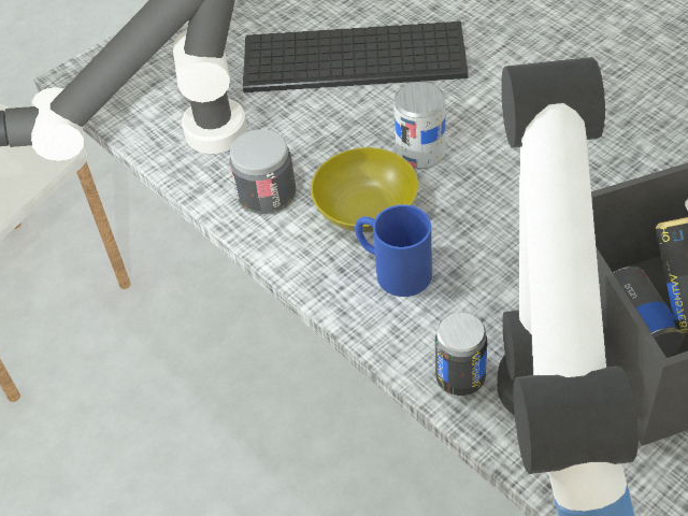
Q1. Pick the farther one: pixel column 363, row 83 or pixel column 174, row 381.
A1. pixel column 174, row 381

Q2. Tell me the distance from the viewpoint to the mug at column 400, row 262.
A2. ~4.6 feet

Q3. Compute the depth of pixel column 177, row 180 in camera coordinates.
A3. ~5.4 feet

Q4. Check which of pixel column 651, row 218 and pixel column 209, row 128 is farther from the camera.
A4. pixel column 209, row 128

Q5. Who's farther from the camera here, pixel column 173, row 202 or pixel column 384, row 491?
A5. pixel column 384, row 491

